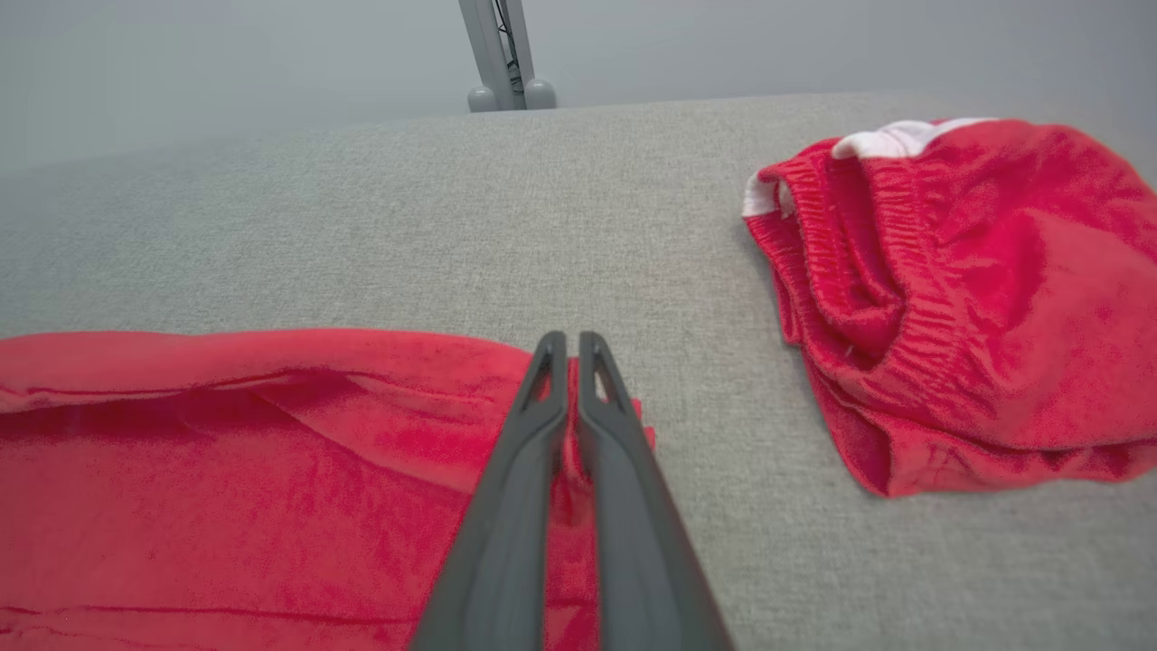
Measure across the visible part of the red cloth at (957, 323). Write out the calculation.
Physical size ≈ 11.7 cm
Edge pixels: (944, 122), (969, 490)
Size in pixels = √((969 - 944)² + (490 - 122)²) = 369 px
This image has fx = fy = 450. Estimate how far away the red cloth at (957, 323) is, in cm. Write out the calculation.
Distance from the camera = focal length × physical size / size in pixels = 450 × 11.7 / 369 = 14.3 cm
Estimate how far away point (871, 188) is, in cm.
14.8
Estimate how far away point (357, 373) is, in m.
0.150
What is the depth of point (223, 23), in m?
0.525
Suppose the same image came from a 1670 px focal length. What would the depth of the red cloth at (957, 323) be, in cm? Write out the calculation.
Distance from the camera = focal length × physical size / size in pixels = 1670 × 11.7 / 369 = 53.0 cm
